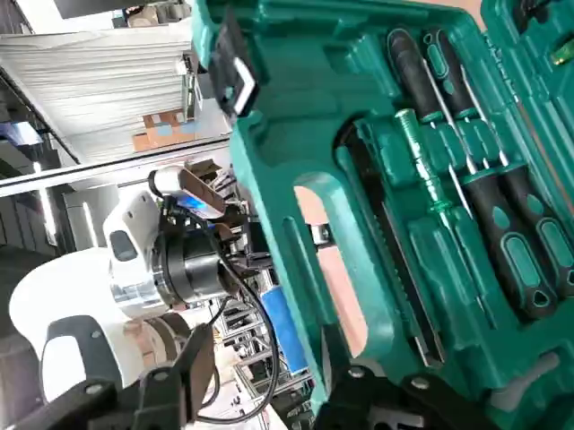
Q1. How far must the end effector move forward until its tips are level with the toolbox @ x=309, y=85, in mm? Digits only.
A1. 54

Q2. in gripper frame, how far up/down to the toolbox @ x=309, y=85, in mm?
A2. up 123

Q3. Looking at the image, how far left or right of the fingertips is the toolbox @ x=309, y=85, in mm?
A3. right 21

